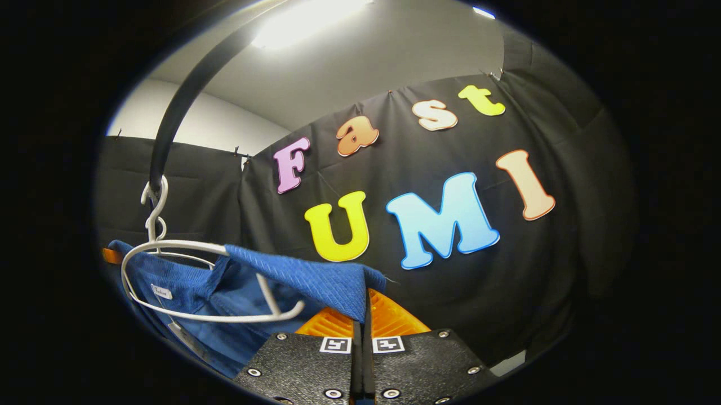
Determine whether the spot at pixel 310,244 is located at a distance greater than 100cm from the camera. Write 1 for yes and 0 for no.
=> 0
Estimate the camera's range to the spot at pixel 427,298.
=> ~55.0cm
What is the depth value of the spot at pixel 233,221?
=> ~97.5cm
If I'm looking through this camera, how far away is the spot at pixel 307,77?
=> ~161.2cm
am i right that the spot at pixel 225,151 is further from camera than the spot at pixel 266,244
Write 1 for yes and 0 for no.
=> 1
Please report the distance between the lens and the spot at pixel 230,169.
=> ~107.7cm
